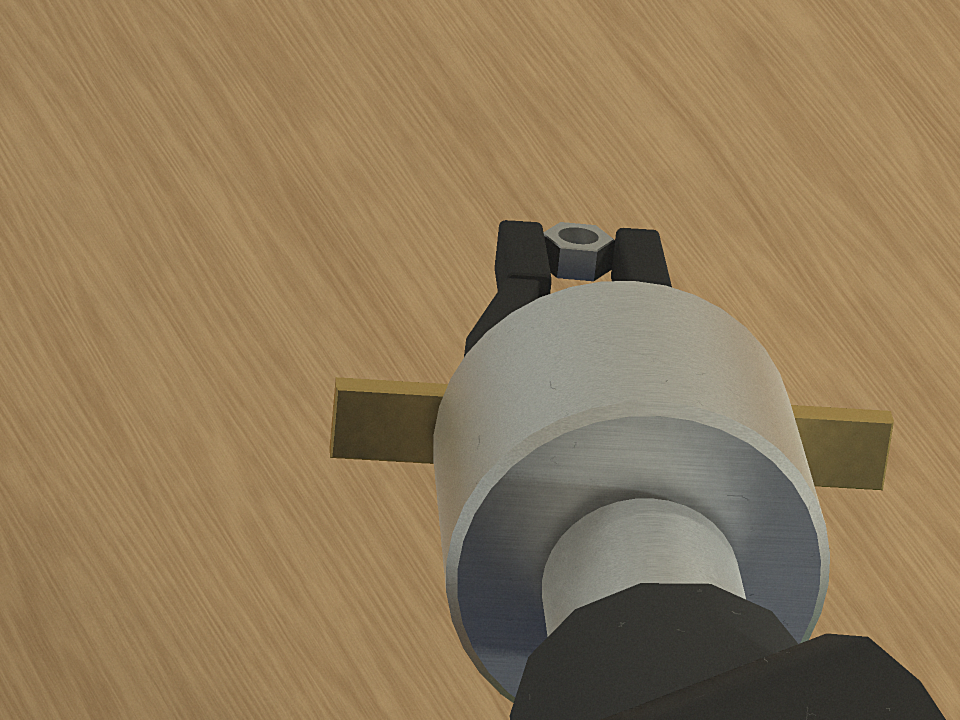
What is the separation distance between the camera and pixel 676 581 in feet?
2.46

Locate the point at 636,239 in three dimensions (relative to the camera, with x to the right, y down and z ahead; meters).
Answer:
(0.039, -0.030, 0.935)

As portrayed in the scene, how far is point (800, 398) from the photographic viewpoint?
99.47 inches

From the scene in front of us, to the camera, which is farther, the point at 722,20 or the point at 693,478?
the point at 722,20

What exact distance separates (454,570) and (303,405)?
170.4cm

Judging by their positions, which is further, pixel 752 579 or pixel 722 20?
pixel 722 20

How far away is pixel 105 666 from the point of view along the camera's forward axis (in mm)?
2349

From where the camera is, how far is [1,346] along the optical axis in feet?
8.21

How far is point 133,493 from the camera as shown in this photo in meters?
2.43

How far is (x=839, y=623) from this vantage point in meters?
2.41

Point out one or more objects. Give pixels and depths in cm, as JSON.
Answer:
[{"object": "nut", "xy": [579, 251], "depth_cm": 93.5}]

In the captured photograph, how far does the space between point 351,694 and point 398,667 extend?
36 millimetres

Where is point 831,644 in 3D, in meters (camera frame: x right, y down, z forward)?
(0.064, 0.052, 0.687)

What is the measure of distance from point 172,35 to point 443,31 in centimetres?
19.5

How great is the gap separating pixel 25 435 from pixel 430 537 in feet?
0.90

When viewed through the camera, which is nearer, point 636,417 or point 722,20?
point 636,417

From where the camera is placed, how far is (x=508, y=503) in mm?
783

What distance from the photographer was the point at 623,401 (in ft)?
2.55
